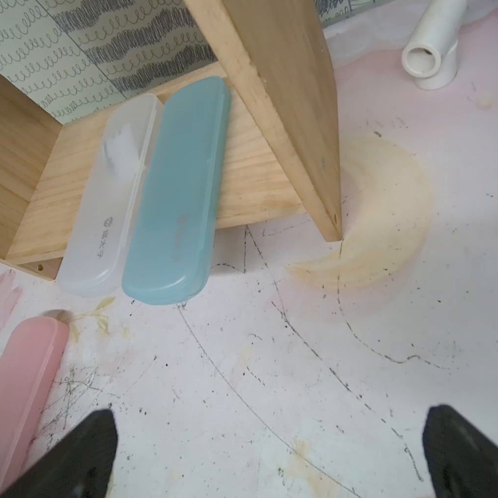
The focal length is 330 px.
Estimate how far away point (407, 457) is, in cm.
20.7
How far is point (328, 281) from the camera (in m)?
0.28
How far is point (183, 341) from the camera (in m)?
0.32
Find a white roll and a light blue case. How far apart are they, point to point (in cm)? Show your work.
White roll: at (433, 38), depth: about 27.5 cm
Light blue case: at (174, 233), depth: about 26.5 cm
Difference in the image plane: about 26.1 cm
Depth difference = 27.5 - 26.5 = 1.0 cm
Distance = sqrt(difference in the image plane^2 + depth difference^2) = sqrt(26.1^2 + 1.0^2) = 26.1 cm
